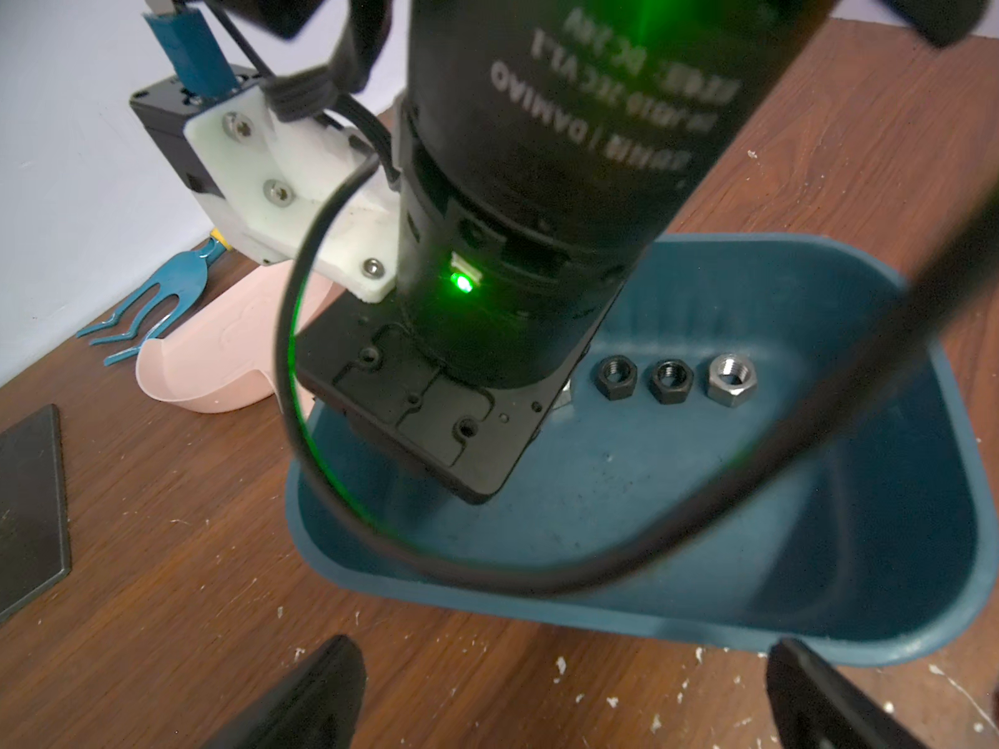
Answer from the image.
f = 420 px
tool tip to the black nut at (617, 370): 16.6 centimeters
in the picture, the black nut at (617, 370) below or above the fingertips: above
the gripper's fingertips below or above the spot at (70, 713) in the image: above
